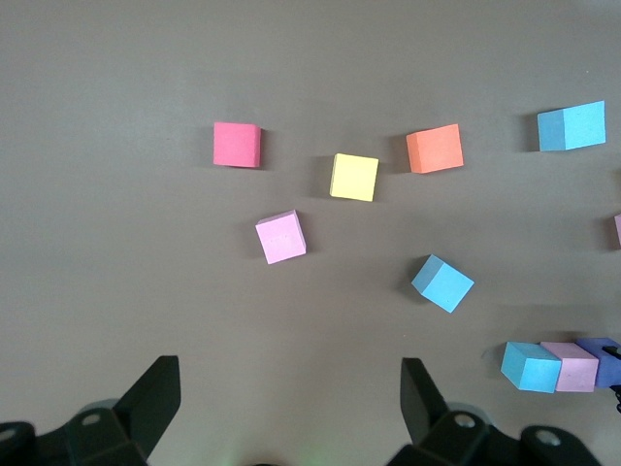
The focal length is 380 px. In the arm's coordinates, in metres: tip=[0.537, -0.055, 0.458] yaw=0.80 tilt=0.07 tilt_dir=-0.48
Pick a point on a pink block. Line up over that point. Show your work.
Pink block: pixel (236, 140)
Going straight down, the gripper lands at: (301, 237)
Gap right in the picture ~ -0.091 m
Gap up in the picture ~ 0.144 m
Picture right, in the arm's axes = (cos(yaw), sin(yaw)) = (cos(0.80), sin(0.80)) = (0.697, 0.717)
Picture up, in the arm's axes = (-sin(yaw), cos(yaw)) = (-0.717, 0.697)
Move = gap right * picture right + gap up * picture up = -0.091 * (0.697, 0.717) + 0.144 * (-0.717, 0.697) = (-0.167, 0.035) m
Goal = tip + move = (0.537, -0.055) + (-0.167, 0.035) = (0.370, -0.020) m
Distance to move = sqrt((-0.167)**2 + 0.035**2) = 0.171 m
Lined up already (within 0.02 m)? 0.171 >= 0.02, so no
